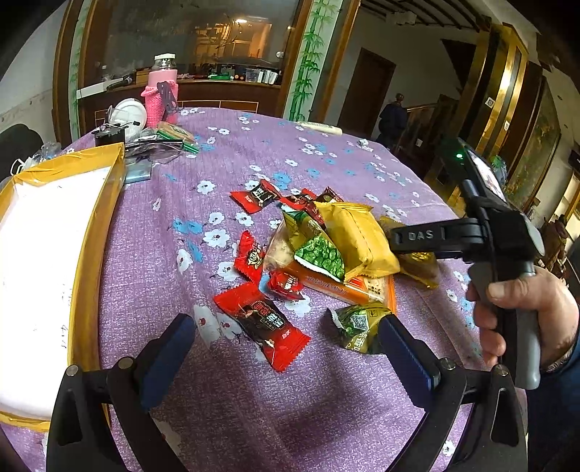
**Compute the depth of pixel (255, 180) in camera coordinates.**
Depth: 291 millimeters.

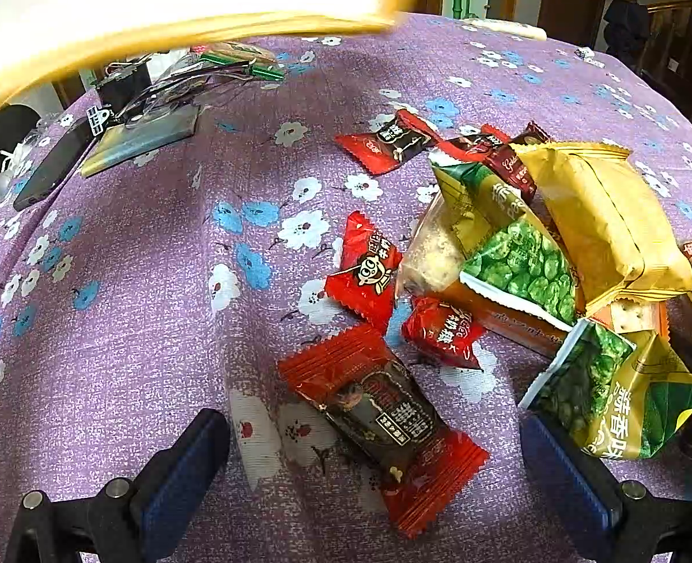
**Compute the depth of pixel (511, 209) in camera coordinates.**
Depth: 94 millimeters.

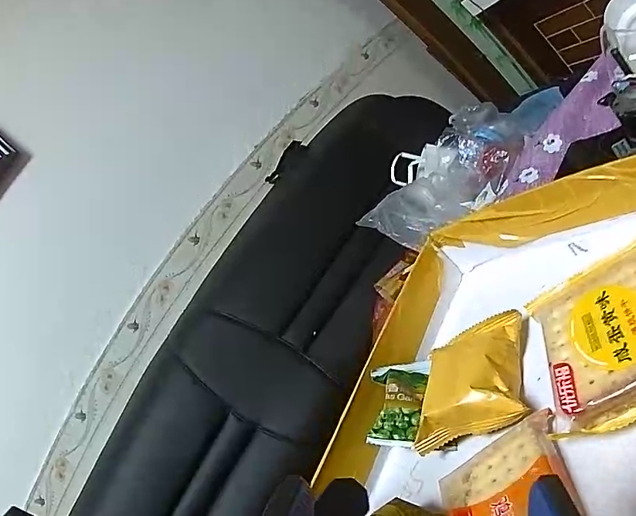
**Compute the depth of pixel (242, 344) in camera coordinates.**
Depth: 1105 millimeters.

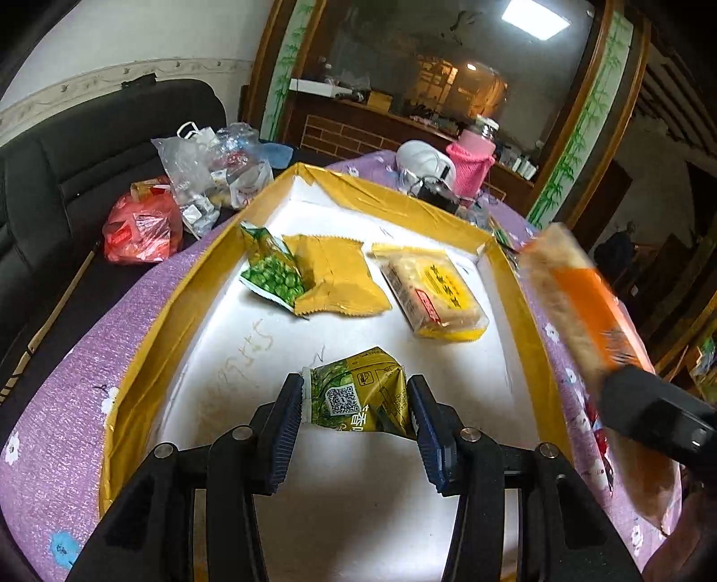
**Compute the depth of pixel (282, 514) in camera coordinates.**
Depth: 95 millimeters.

